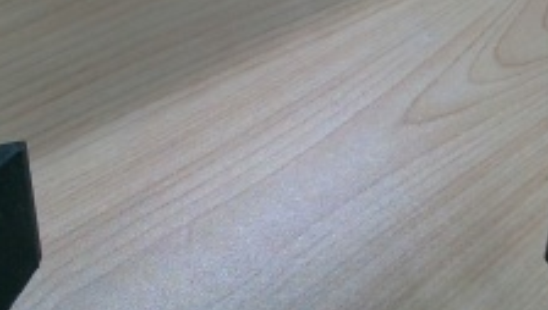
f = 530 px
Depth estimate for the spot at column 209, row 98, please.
Approx. 5.7 inches
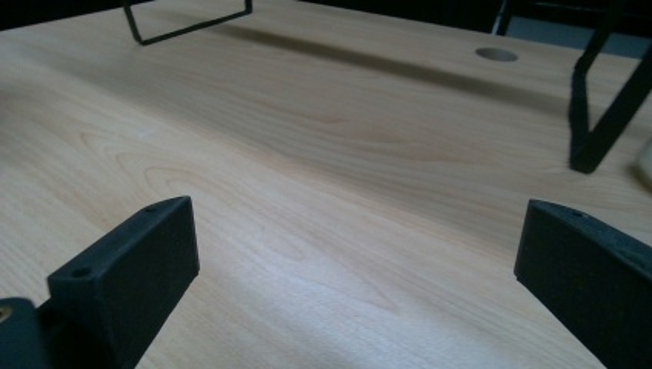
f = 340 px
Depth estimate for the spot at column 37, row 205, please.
Approx. 10.2 inches
